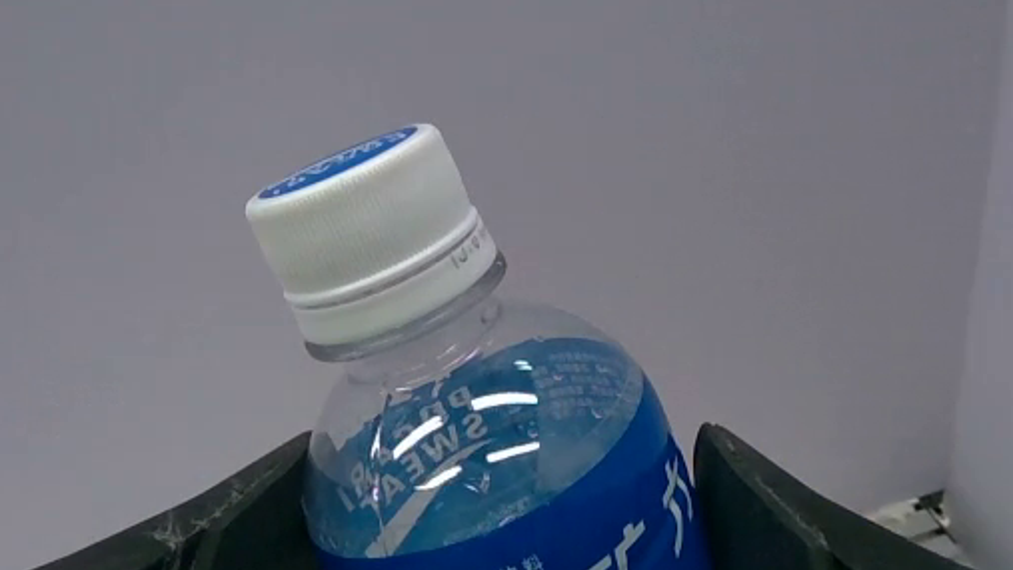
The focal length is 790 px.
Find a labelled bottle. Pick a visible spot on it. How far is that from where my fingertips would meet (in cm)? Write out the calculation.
Where the fingertips would meet: at (515, 450), depth ≈ 14.9 cm
Labelled bottle: at (506, 533), depth ≈ 10.1 cm
Forward = object depth - fingertip depth = 10.1 - 14.9 = -4.8 cm
Right of the fingertips ≈ 0.0 cm
Down from the fingertips ≈ 0.4 cm
Straight-line distance = √(forward² + right² + down²) = √((-4.8)² + 0.0² + 0.4²) = 4.8 cm
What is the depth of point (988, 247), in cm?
51.4
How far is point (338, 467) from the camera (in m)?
0.118
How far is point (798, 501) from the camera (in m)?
0.105
